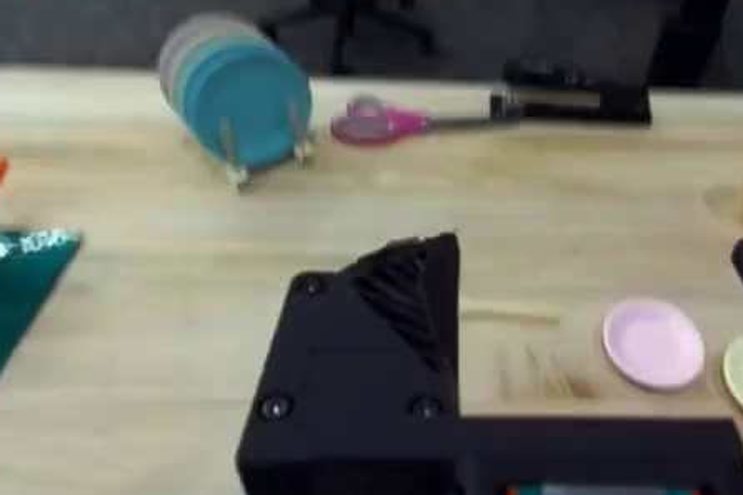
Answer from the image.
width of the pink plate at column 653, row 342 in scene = 0.08 meters.
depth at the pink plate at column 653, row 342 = 0.48 meters.
